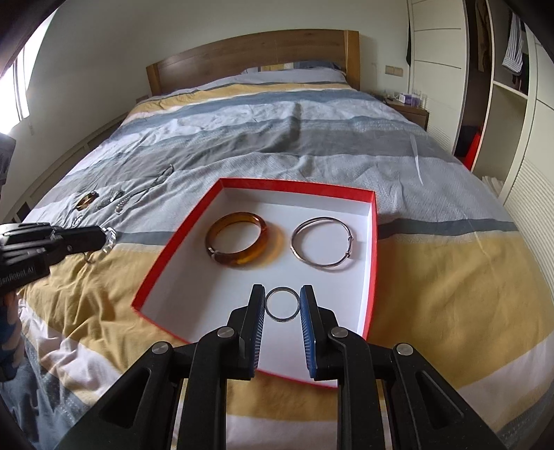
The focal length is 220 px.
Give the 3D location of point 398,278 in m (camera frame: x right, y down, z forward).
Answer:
(0.116, 0.050, 0.178)

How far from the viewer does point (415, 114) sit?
120.7cm

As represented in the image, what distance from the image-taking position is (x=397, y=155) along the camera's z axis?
0.353m

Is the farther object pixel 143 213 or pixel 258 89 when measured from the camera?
pixel 258 89

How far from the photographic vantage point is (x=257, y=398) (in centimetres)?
12.5

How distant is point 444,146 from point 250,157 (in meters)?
1.441

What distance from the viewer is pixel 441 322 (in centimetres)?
13.7

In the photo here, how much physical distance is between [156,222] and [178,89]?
6.128 feet

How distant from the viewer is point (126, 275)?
0.745 feet

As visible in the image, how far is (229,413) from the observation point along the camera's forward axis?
0.373 feet

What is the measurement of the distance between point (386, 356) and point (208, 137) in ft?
1.984

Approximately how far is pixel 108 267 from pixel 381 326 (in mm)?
344

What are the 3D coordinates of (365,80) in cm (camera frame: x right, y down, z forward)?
(73.5, -124.3, 141.7)

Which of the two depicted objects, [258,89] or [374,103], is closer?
[374,103]

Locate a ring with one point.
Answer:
(281,304)

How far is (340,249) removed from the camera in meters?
0.224

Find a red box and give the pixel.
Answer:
(368, 250)

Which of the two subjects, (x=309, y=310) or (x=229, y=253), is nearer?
(x=309, y=310)

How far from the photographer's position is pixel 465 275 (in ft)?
0.526
